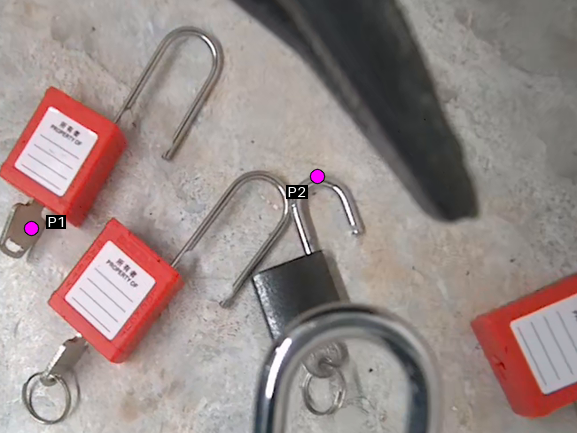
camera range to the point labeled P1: 10.2 in
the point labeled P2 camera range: 10.8 in
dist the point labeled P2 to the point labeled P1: 5.2 in
